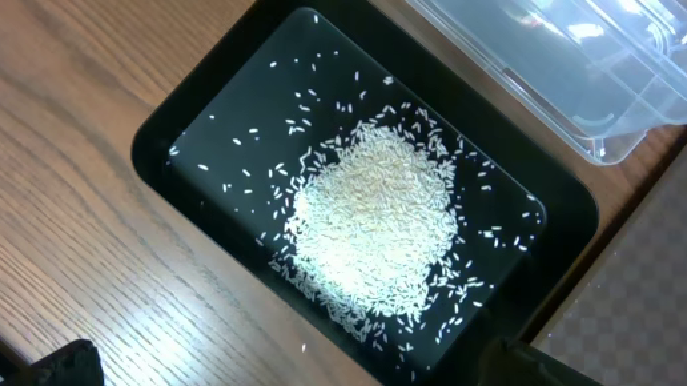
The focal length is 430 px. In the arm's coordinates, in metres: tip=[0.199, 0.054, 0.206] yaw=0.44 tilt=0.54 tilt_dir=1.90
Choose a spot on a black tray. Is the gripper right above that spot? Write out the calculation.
Black tray: at (310, 21)
Going straight down, the gripper lands at: (267, 279)
Gap right in the image ≈ 0.029 m
Gap up in the image ≈ 0.191 m
Image right, in the arm's axes = (cos(yaw), sin(yaw)) = (cos(0.44), sin(0.44)) = (0.905, 0.426)
Image up, in the arm's axes = (-sin(yaw), cos(yaw)) = (-0.426, 0.905)
Move = gap right × image right + gap up × image up = 0.029 × (0.905, 0.426) + 0.191 × (-0.426, 0.905) = (-0.055, 0.185) m
New position = tip + move = (0.199, 0.054) + (-0.055, 0.185) = (0.144, 0.239) m
Length of the move = √((-0.055)² + 0.185²) = 0.193 m
Lined up (within 0.02 m)? 0.193 ≥ 0.02, so no
